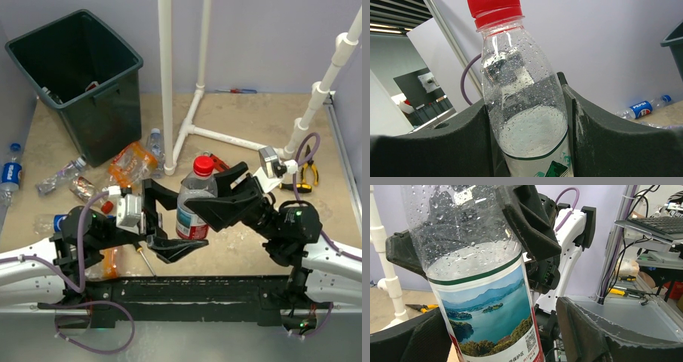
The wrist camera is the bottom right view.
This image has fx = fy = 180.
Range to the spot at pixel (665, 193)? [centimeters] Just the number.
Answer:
134.4
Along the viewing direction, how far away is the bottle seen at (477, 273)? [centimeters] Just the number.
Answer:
8.6
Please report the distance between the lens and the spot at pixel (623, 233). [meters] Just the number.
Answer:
0.639
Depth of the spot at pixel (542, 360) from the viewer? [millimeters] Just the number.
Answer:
134
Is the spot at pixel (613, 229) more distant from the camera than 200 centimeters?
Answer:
No.
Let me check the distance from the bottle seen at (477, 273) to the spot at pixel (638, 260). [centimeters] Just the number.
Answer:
130.3
